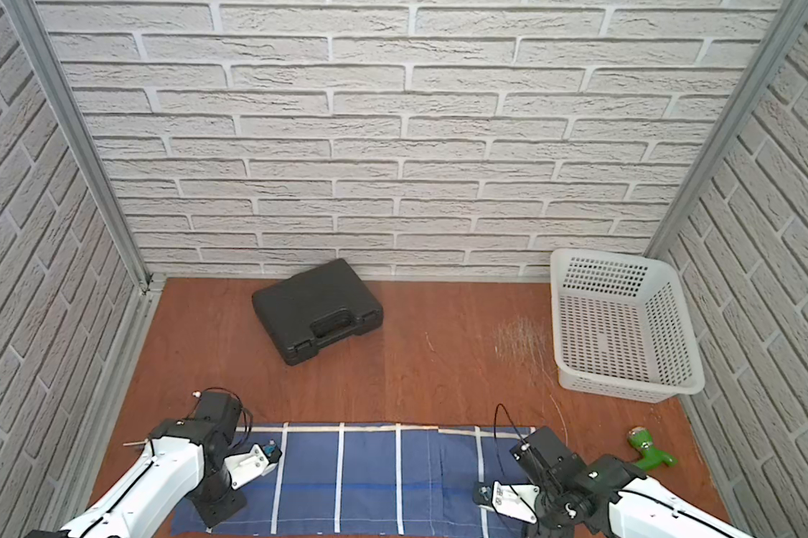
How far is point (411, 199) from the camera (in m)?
1.10
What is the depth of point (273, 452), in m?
0.82
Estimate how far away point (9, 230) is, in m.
0.80
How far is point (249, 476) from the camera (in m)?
0.80
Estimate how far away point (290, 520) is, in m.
0.87
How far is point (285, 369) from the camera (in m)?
1.07
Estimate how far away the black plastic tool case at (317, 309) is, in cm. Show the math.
Endpoints: (266, 332), (368, 286)
Real size ≈ 24.8 cm
Size in pixels = √((368 − 266)² + (332 − 286)²) = 112 px
Focal length ≈ 520 px
Depth = focal length × real size / size in pixels = 520 × 24.8 / 112 = 115.1 cm
